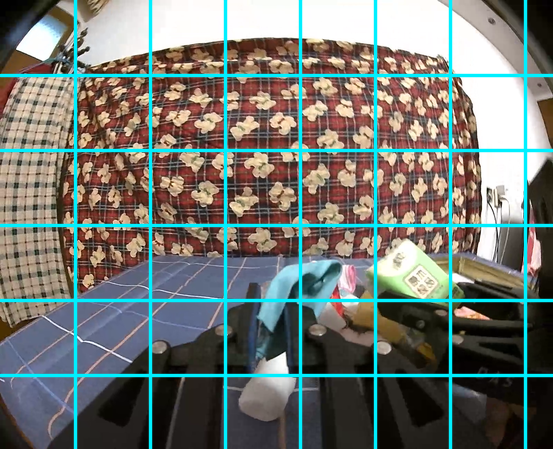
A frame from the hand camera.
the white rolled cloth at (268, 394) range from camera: 11.7 centimetres
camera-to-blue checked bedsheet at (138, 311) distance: 25.3 centimetres
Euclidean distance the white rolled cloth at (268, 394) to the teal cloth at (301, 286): 8.5 centimetres
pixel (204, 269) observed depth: 48.1 centimetres
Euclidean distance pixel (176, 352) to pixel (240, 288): 31.3 centimetres
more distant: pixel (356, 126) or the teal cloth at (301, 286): pixel (356, 126)
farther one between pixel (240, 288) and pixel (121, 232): pixel (121, 232)
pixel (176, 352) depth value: 6.7 centimetres
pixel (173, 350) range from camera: 6.8 centimetres
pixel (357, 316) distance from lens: 19.3 centimetres
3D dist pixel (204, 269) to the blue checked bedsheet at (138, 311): 23.3 centimetres
